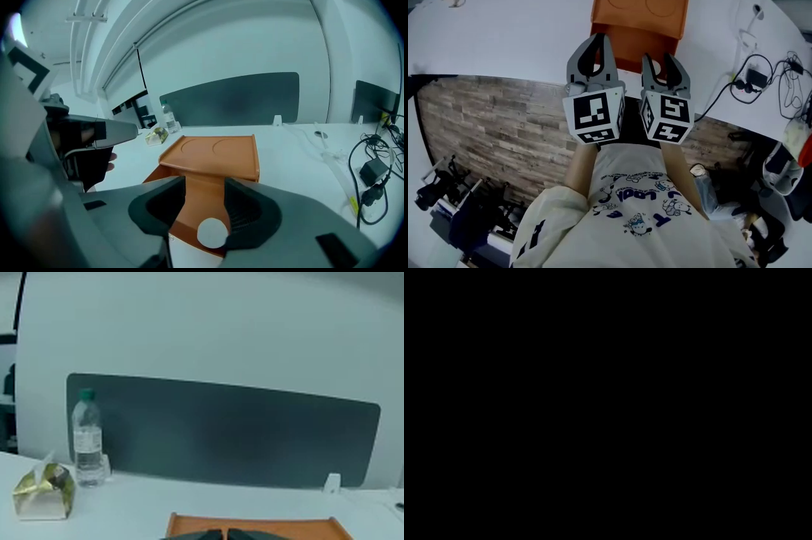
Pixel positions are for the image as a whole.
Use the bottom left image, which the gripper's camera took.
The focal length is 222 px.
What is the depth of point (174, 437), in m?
0.54
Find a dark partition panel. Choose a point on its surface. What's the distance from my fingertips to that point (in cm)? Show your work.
Where the fingertips would meet: pixel (237, 522), depth: about 11.0 cm
Dark partition panel: pixel (219, 430), depth: about 53.9 cm
Ahead = object depth - fingertip depth = 53.9 - 11.0 = 42.9 cm
Right of the fingertips: about -1.6 cm
Down from the fingertips: about -2.8 cm
Straight-line distance = sqrt(ahead^2 + right^2 + down^2) = sqrt(42.9^2 + (-1.6)^2 + (-2.8)^2) = 43.0 cm
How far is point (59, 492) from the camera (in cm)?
34.4
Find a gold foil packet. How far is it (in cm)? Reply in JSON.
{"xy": [43, 493], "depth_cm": 32.9}
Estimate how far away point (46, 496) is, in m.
0.33
